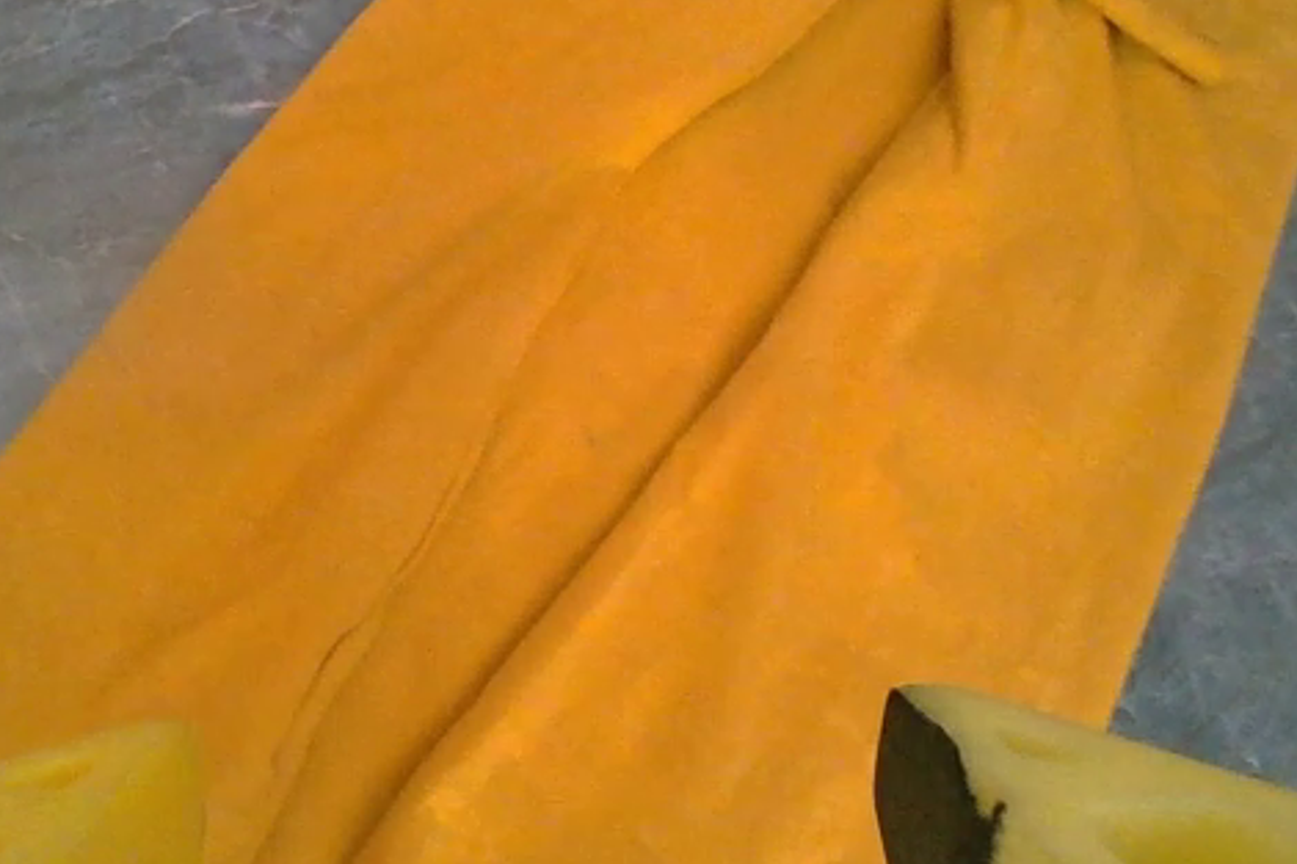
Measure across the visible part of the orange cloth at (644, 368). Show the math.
Actual size: about 24.0 cm
Edges: (304, 89), (1061, 711)
Size in the image = sqrt((1061 - 304)^2 + (711 - 89)^2) = 980 px
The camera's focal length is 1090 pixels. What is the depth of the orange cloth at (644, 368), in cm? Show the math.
Distance from the camera = focal length * actual size / size in the image = 1090 * 24.0 / 980 = 26.7 cm
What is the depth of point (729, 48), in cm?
27.2
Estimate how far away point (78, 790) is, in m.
0.070
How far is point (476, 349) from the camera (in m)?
0.241
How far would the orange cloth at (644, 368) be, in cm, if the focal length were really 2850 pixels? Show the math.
Distance from the camera = focal length * actual size / size in the image = 2850 * 24.0 / 980 = 69.8 cm
